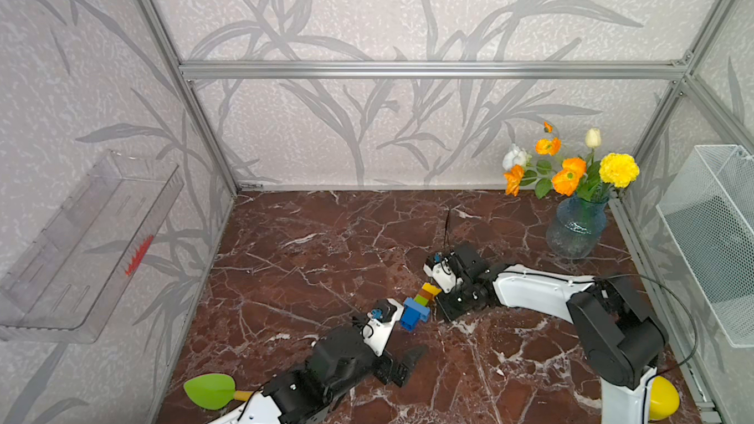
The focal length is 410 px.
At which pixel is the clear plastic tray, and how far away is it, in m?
(70, 272), 0.686 m
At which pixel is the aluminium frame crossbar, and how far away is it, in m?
(634, 70), 0.958 m
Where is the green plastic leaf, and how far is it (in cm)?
(213, 391), 84.7 cm
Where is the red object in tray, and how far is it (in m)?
(144, 247), 0.701 m
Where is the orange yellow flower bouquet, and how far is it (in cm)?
(591, 178), 88.7 cm
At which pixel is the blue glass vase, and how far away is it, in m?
(576, 225), 0.994 m
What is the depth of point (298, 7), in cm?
87.6
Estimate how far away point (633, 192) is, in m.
1.24
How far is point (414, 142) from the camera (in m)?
1.15
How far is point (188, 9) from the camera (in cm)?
87.0
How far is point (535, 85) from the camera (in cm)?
102.5
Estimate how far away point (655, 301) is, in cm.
102.0
